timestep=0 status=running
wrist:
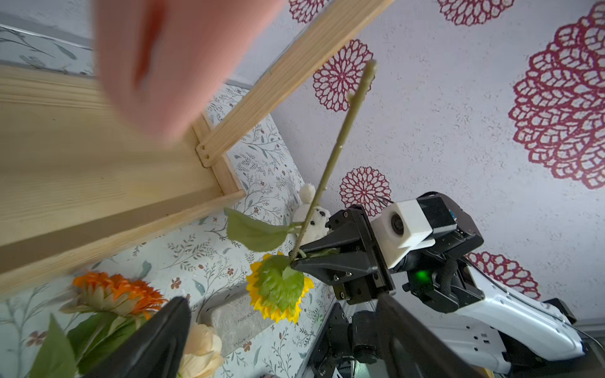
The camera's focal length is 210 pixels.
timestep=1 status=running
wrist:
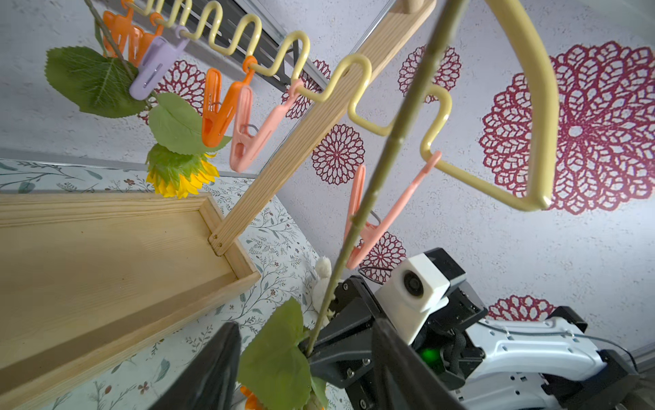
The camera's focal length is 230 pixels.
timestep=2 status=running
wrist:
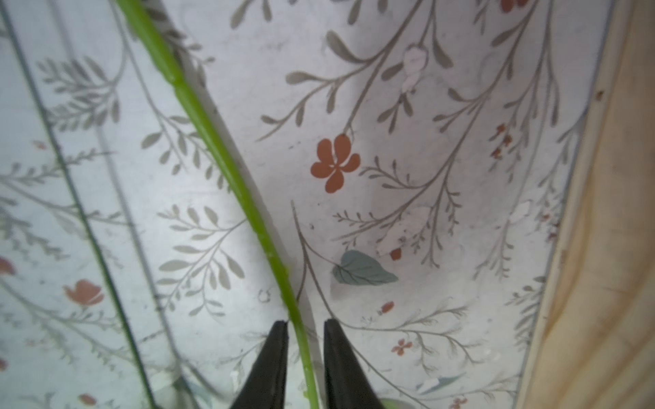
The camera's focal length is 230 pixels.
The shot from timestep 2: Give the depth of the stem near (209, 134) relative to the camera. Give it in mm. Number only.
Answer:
73
